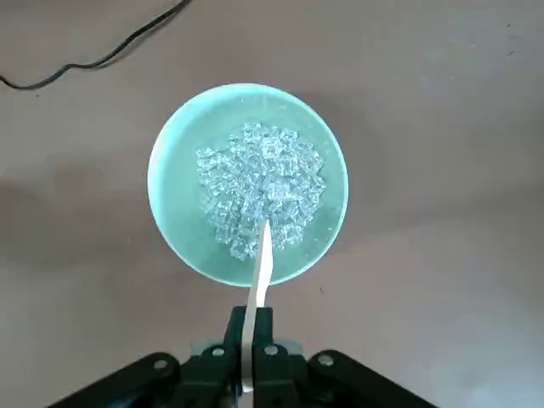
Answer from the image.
Query: Can you tell how far point (236, 353) is from the camera (centimetres)? No need to be exact. Format: JSON
Result: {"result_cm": 11}
Query: Can you tell how far point (235, 362) is from the camera (centimetres)? No need to be exact. Format: JSON
Result: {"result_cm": 10}
Query: Can you tell how far point (274, 272) is from the camera (centimetres)? No need to be exact. Format: JSON
Result: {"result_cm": 34}
Query: Can you tell how far point (450, 141) is from the camera (centimetres)? No need to be exact. Format: JSON
Result: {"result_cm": 37}
Query: Can you tell how far point (359, 88) is from the camera (centimetres)? No need to be exact. Format: JSON
Result: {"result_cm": 38}
